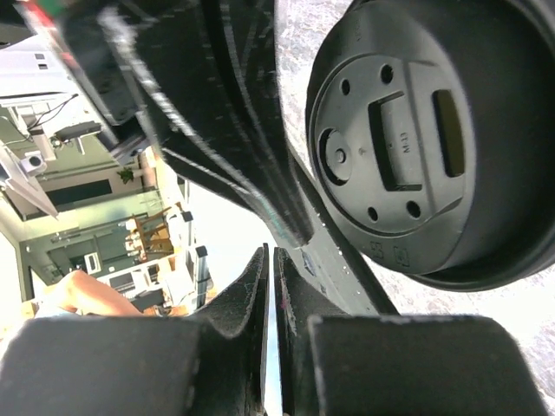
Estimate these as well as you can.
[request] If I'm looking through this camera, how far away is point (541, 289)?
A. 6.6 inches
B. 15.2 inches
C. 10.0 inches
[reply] A. 6.6 inches
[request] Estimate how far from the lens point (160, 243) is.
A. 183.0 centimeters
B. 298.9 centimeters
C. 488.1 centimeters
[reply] C. 488.1 centimeters
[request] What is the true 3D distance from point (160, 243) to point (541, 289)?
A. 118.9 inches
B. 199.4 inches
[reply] B. 199.4 inches
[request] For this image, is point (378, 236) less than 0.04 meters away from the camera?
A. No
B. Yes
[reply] A. No
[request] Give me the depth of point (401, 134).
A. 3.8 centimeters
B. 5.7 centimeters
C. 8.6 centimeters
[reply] C. 8.6 centimeters
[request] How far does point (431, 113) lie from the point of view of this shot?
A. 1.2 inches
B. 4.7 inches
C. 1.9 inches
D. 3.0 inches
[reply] D. 3.0 inches
